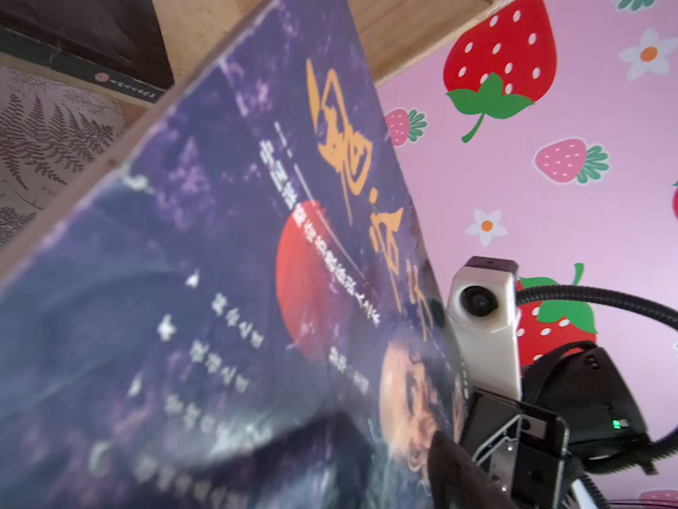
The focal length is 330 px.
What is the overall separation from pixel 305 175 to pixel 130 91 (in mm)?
154

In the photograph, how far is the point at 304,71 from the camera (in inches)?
3.25

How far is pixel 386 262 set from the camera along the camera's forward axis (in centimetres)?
13.5

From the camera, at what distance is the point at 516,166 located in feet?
1.993

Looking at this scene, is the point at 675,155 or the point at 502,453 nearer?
the point at 502,453

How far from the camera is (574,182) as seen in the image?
0.583 meters

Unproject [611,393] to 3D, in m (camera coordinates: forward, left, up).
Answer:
(0.256, -0.192, -0.093)

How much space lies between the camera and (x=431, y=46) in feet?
0.948

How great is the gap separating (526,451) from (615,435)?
8.7cm

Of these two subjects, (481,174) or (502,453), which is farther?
(481,174)

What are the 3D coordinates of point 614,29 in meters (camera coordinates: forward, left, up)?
(0.545, -0.405, 0.312)

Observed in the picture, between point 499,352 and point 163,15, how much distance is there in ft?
1.033

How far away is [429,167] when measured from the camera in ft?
2.154

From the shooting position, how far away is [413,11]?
289 millimetres

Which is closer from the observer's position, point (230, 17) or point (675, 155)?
point (230, 17)

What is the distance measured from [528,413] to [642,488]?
622 millimetres

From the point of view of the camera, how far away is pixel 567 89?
572 millimetres

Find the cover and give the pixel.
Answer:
(205, 307)
